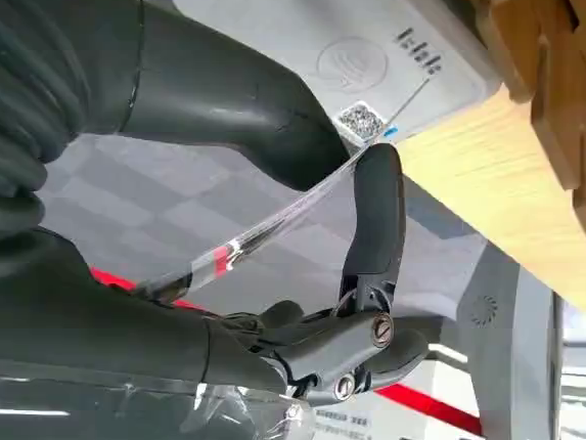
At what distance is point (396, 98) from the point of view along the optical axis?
7.51 inches

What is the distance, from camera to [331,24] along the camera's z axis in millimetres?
168

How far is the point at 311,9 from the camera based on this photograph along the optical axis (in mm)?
166

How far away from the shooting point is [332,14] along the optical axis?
0.540 ft

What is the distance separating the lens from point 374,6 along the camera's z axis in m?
0.16
